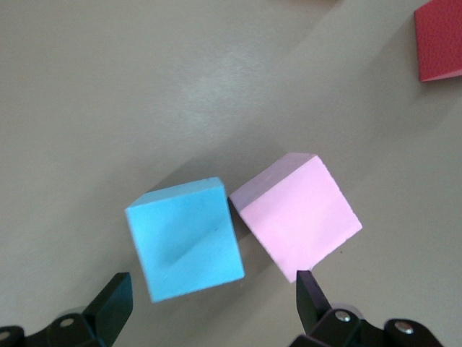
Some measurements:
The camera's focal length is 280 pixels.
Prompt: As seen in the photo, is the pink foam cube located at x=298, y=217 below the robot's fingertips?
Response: No.

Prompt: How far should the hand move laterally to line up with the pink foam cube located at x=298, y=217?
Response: 5.1 cm to the right.

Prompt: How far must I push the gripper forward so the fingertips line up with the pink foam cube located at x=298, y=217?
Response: 1.2 cm.

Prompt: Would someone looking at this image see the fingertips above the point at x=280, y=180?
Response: No.

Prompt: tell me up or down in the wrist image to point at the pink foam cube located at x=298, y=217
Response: Up.

